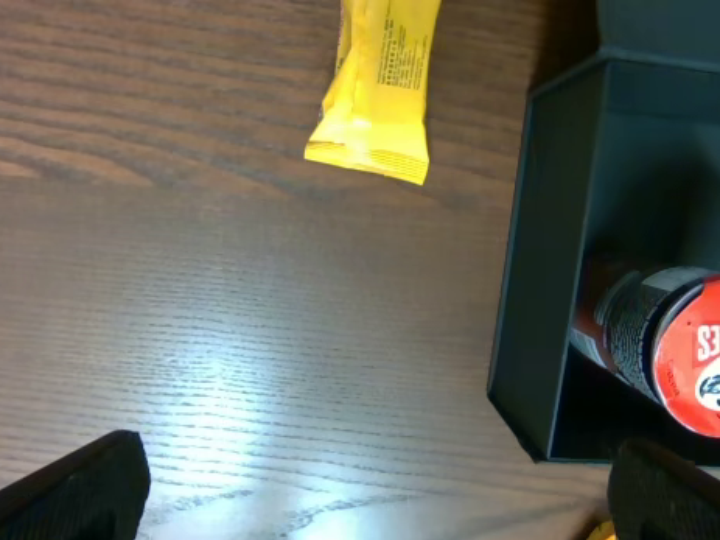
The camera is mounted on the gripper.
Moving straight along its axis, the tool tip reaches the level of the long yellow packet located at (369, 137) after 0.19m.
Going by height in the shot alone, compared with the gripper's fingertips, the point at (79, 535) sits lower.
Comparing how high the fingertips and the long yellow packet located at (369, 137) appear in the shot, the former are lower.
